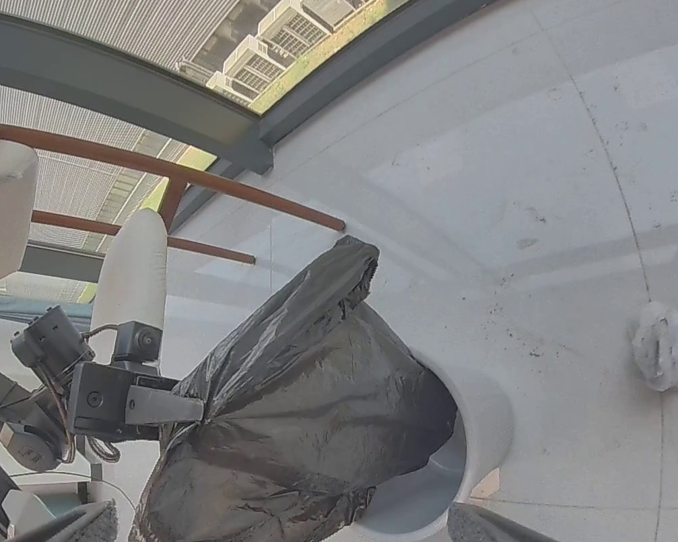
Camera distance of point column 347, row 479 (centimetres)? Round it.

Estimated at 26 cm.

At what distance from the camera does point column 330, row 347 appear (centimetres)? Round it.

Close to 24 cm.

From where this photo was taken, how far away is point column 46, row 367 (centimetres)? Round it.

Its depth is about 22 cm.

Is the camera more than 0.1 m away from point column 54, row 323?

yep

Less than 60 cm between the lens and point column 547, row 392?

yep

